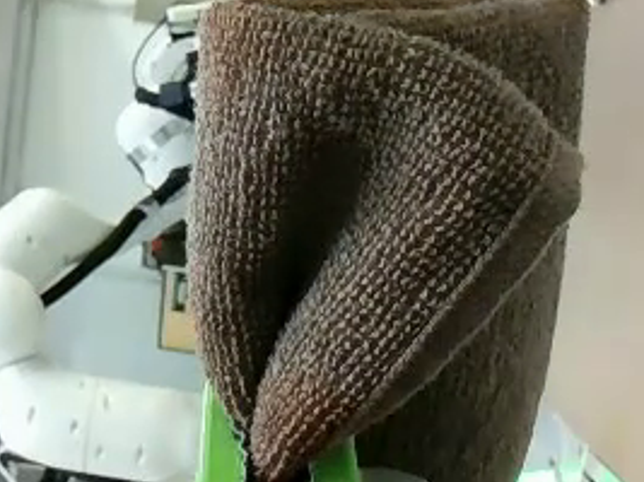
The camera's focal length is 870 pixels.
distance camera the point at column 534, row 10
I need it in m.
Close to 0.133 m.
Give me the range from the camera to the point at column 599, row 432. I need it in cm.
62.1 cm.
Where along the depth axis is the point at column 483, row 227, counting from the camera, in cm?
Looks like 11.4 cm.
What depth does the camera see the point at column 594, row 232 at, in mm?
Roughly 668 mm from the viewpoint.
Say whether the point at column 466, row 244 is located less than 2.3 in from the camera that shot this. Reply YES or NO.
NO.
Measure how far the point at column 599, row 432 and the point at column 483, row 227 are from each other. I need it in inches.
Around 22.0 in.
